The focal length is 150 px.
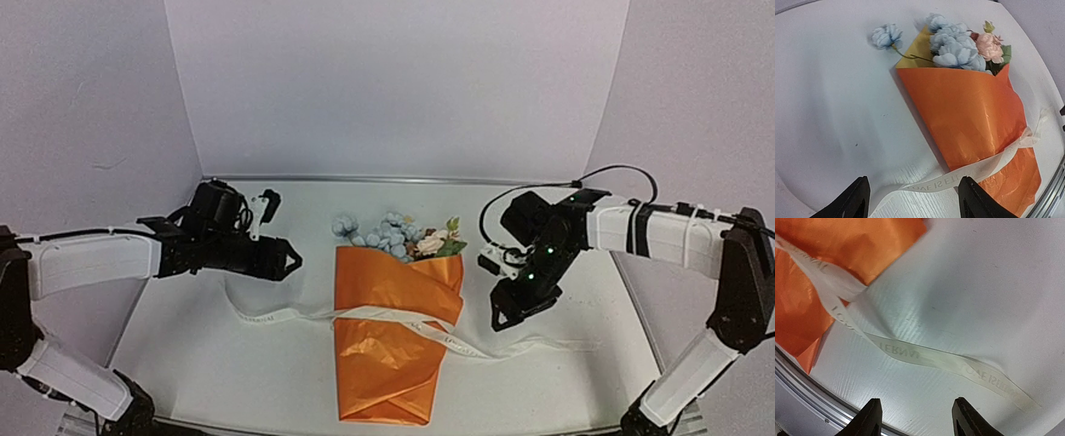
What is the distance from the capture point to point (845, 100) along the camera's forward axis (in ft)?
0.740

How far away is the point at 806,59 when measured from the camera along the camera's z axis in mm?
225

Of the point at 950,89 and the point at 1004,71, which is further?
the point at 1004,71

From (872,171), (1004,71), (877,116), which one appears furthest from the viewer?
(1004,71)

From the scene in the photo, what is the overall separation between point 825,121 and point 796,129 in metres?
0.052

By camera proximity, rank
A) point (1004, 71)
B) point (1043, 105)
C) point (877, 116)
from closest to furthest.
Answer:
point (877, 116), point (1004, 71), point (1043, 105)

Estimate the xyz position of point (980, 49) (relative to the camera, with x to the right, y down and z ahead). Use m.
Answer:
(0.134, -0.116, 0.286)

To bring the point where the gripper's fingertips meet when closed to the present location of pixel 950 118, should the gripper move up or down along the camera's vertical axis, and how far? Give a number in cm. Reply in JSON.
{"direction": "up", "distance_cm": 3.5}

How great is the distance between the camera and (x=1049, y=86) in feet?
1.469

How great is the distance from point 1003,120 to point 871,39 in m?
0.280

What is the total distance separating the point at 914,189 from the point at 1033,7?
833 millimetres

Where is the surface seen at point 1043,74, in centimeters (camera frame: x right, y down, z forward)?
(50.6, -12.5, 46.0)

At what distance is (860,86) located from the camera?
0.240 meters

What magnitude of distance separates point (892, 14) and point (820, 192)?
1.245ft

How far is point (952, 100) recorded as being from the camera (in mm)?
217

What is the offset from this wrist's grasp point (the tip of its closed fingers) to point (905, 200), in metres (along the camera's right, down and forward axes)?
(-0.017, 0.088, 0.107)

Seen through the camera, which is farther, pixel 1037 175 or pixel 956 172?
pixel 1037 175

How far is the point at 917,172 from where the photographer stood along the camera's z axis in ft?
0.724

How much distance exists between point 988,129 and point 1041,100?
0.364 meters

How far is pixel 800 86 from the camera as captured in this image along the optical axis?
0.208m

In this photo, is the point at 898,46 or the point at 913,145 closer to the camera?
the point at 913,145

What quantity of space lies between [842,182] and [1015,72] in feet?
1.609

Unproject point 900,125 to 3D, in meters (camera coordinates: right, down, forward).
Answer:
(-0.024, 0.029, 0.238)

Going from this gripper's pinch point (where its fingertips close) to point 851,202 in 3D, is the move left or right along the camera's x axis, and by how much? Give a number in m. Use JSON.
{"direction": "left", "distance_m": 0.034}

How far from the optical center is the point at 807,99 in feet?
0.676

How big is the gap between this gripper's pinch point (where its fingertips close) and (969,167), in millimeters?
138

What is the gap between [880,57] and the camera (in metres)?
0.269
